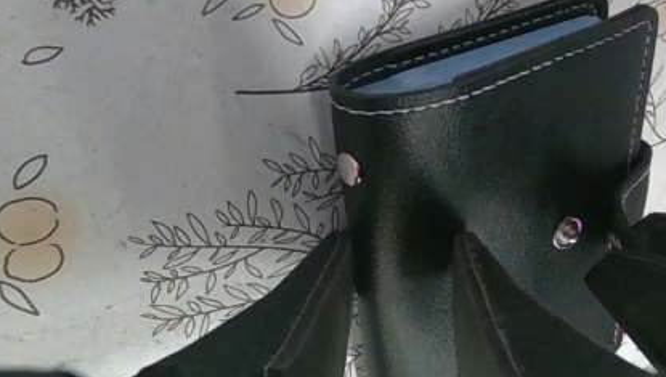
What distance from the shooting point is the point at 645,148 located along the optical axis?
16.4 centimetres

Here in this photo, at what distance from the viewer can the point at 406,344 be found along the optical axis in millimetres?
153

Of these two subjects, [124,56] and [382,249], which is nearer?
[124,56]

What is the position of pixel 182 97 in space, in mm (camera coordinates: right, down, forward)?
(-25, -16, 121)

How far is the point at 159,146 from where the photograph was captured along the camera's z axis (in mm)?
124

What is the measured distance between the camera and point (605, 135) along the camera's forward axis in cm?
15.0

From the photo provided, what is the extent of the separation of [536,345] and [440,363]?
8.0 cm

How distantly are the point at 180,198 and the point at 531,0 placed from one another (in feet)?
0.276

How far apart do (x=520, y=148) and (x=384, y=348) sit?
0.177ft

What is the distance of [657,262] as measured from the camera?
0.136 metres

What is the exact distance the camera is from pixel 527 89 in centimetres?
13.2

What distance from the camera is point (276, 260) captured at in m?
0.147

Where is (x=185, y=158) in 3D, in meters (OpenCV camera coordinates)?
(-0.026, -0.006, 0.127)

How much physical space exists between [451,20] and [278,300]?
69mm

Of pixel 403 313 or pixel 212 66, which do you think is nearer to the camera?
pixel 212 66

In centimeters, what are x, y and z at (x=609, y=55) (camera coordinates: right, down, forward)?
(5.8, -2.8, 13.8)

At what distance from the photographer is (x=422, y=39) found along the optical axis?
135 mm

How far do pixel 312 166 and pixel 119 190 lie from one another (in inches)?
1.43

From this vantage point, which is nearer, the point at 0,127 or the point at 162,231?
the point at 0,127

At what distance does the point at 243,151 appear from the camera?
13.2 centimetres

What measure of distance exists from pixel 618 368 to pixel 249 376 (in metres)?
0.041
